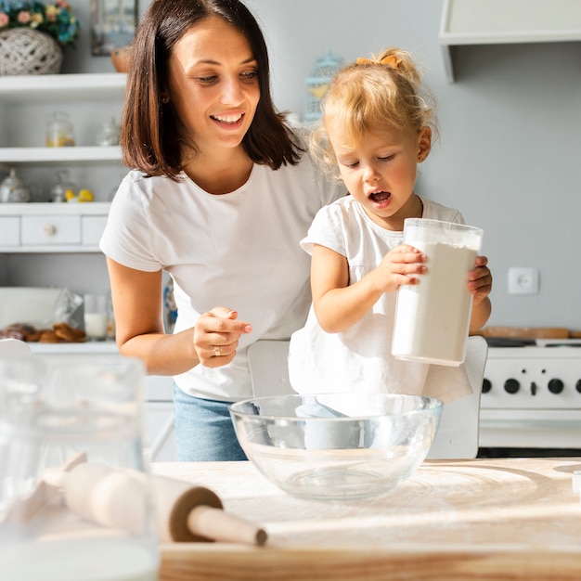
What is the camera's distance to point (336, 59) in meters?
2.98

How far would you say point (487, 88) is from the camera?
2932mm

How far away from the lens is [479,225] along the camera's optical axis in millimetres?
2967

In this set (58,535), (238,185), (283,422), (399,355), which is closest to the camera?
(58,535)

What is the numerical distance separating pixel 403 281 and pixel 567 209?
6.92ft

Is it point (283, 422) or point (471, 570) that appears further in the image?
point (283, 422)

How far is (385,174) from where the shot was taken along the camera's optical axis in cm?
122

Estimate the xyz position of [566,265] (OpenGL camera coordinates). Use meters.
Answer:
(1.00, 0.09, -2.89)

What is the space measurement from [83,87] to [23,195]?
470 millimetres

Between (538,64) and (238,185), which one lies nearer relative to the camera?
(238,185)

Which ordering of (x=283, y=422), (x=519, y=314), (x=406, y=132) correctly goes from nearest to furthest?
(x=283, y=422)
(x=406, y=132)
(x=519, y=314)

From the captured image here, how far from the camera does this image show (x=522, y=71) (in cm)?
291

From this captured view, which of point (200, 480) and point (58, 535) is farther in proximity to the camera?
point (200, 480)

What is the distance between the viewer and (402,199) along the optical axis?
1247 millimetres

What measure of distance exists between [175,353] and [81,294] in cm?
203

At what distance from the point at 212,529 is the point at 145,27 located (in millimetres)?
1055

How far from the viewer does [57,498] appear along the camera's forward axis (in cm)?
50

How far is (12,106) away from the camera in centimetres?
328

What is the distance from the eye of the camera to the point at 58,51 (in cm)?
305

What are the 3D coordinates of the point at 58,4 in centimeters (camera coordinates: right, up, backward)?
(-89, 110, -304)

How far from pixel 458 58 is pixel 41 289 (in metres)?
1.80

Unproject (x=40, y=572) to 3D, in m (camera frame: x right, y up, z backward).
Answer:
(-0.14, -0.15, -0.44)

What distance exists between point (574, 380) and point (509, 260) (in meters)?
0.72
